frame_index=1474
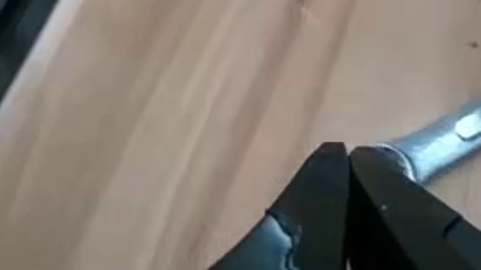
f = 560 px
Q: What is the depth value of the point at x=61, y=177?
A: 0.133 m.
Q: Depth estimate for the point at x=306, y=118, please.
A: 0.131 m.
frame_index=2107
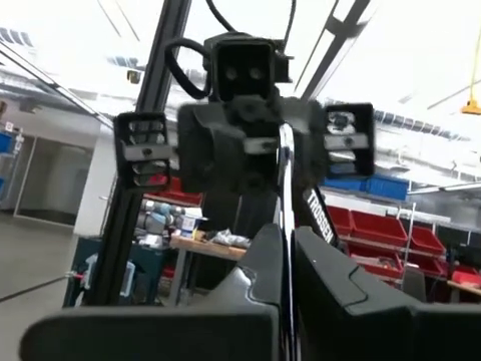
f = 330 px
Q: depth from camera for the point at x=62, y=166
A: 5.314 m.
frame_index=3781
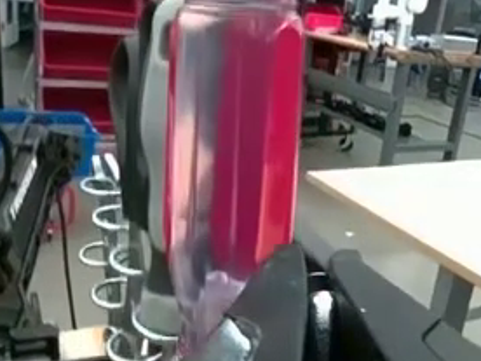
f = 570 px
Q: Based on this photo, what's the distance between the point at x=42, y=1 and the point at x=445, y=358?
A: 3.416 m.
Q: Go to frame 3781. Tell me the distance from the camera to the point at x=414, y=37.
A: 3.330 m.
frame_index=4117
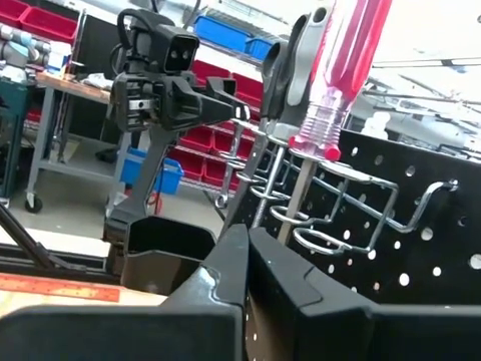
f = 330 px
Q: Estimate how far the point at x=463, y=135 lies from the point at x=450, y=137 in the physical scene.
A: 0.166 m.
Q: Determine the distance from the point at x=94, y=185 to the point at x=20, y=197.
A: 0.767 m.
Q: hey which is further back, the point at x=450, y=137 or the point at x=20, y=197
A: The point at x=450, y=137.
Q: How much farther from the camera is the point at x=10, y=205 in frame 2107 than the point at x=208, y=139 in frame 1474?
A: 5.107 m.
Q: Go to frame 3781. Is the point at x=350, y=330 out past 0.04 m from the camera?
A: Yes.
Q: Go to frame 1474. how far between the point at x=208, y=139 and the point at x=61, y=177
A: 0.034 m.
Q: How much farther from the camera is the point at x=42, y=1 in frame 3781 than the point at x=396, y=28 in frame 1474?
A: 2.989 m.
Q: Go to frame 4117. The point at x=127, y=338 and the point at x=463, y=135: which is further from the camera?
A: The point at x=463, y=135.
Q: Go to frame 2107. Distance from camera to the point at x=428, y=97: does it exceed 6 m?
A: No.
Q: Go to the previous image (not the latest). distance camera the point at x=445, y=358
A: 0.063 m.
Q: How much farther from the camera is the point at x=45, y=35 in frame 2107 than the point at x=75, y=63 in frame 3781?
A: 0.525 m.
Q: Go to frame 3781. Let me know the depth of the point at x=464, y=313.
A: 1.569 m.
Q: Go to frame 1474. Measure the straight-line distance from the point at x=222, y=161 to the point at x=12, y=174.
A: 0.048 m.
